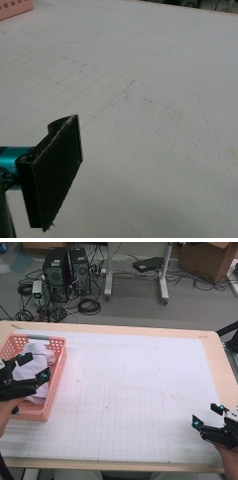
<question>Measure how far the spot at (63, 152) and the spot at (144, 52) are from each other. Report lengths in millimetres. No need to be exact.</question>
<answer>About 244 mm apart.</answer>
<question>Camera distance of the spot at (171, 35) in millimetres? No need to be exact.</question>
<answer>I'd estimate 328 mm.</answer>
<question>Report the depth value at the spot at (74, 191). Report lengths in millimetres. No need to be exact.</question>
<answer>Roughly 158 mm from the viewpoint.</answer>
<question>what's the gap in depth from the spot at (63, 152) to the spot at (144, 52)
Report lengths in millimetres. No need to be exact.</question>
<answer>Depth difference is 212 mm.</answer>
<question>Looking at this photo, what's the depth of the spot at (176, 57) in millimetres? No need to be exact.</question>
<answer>It's roughly 279 mm from the lens.</answer>
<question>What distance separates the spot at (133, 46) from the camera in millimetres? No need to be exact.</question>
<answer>The camera is 314 mm from the spot at (133, 46).</answer>
